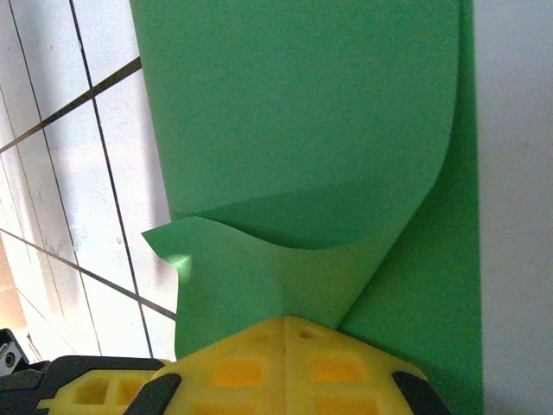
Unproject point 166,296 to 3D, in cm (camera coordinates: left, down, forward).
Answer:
(4.8, 3.7, 14.7)

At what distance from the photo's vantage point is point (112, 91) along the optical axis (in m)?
0.138

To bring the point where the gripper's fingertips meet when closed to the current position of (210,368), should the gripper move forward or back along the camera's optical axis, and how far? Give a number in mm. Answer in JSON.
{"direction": "back", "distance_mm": 25}

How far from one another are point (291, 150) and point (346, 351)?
0.045 meters

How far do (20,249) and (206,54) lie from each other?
0.457 metres

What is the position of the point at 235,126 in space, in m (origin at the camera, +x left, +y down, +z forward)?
(0.011, -0.022, 0.090)

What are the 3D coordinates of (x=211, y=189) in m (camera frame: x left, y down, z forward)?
(0.020, -0.006, 0.104)

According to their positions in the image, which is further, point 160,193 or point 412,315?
point 160,193

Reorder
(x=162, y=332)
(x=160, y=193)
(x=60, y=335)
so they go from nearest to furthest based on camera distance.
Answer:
(x=160, y=193)
(x=162, y=332)
(x=60, y=335)

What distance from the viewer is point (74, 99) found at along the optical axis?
17.0 cm

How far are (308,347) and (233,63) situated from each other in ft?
0.229

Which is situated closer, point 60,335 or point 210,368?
point 210,368

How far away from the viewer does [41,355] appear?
21.10 inches

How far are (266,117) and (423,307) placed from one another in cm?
5.4

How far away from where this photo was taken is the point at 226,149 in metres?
0.094

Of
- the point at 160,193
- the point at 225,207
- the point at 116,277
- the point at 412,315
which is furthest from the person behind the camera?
the point at 116,277

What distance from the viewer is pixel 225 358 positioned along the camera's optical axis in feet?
0.231

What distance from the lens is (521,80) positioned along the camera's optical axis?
47mm

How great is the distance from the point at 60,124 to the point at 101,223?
6.4 centimetres

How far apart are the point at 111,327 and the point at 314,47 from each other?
8.53 inches

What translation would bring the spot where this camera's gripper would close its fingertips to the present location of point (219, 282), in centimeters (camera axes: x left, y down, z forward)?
(2.0, -1.2, 1.6)

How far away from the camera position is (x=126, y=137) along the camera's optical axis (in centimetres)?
13.9

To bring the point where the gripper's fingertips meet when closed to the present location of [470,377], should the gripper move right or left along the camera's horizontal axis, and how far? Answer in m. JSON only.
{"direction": "right", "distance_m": 0.034}

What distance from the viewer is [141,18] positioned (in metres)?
0.110

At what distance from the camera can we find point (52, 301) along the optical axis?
34.8 centimetres

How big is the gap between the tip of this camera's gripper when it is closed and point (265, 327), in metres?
0.012

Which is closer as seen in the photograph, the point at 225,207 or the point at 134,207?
the point at 225,207
